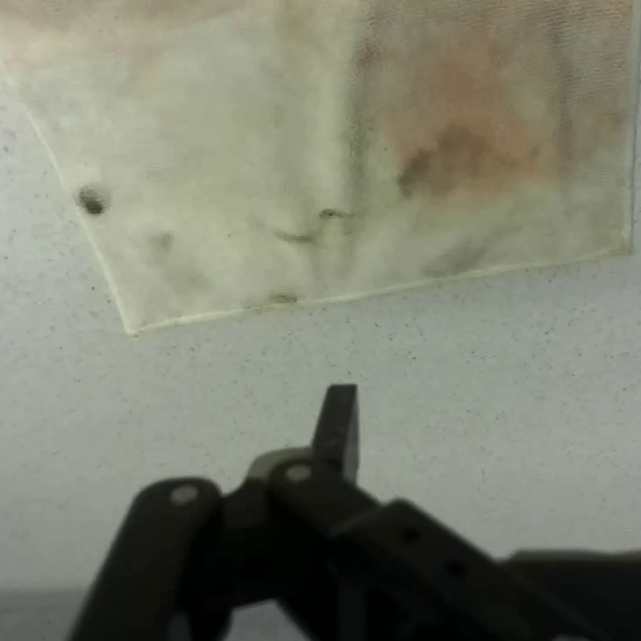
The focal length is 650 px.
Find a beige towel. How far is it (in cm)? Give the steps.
Location: (320, 150)
Endpoints: (57, 166), (631, 166)
Apparent span = 631 - 57 = 574 px
Real span ≈ 29.3 cm
Distance from the camera = focal length · real span / apparent span = 650 · 29.3 / 574 = 33.2 cm
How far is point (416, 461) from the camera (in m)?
0.467
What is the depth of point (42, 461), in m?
0.449
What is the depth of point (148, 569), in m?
0.091
